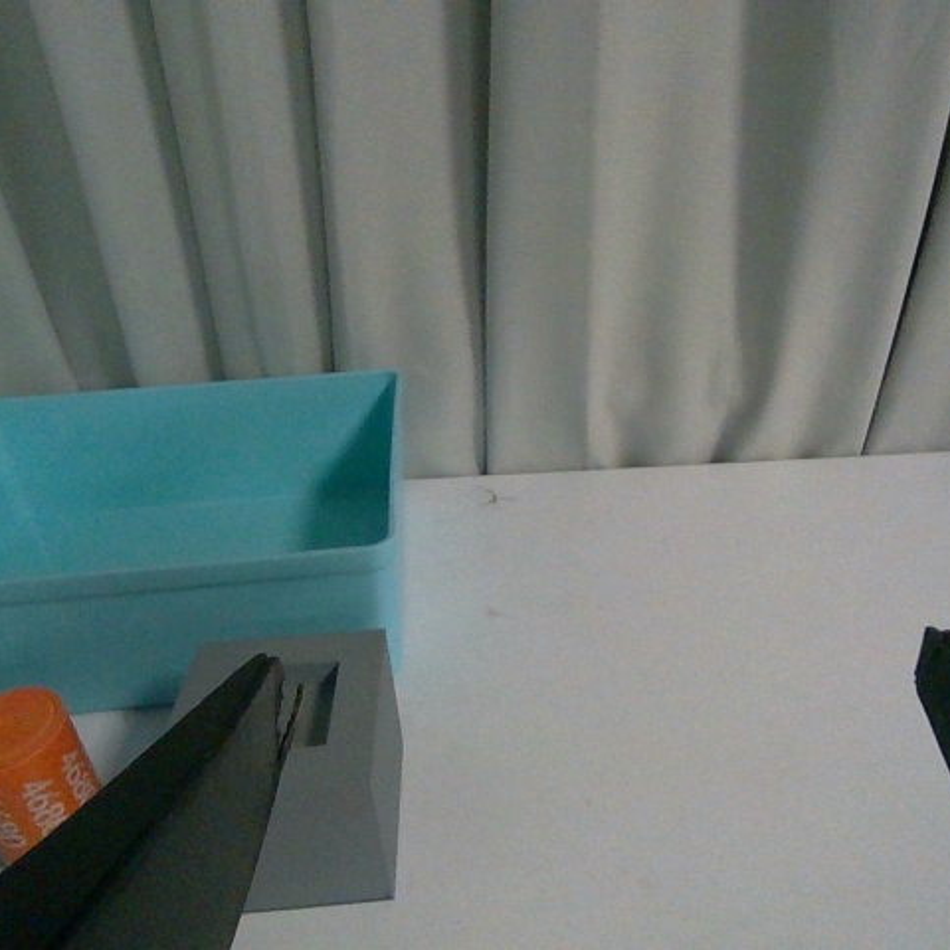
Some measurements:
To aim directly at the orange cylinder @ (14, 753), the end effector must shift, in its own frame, down.
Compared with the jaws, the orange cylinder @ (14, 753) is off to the left.
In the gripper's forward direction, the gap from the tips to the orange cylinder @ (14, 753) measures 148 mm.
